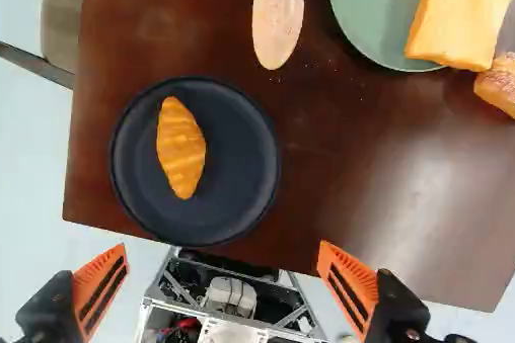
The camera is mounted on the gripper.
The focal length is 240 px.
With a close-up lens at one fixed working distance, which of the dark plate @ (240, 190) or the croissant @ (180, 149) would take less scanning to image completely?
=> the croissant
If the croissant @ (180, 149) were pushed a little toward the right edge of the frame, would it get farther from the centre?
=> no
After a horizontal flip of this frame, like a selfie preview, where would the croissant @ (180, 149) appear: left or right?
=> right
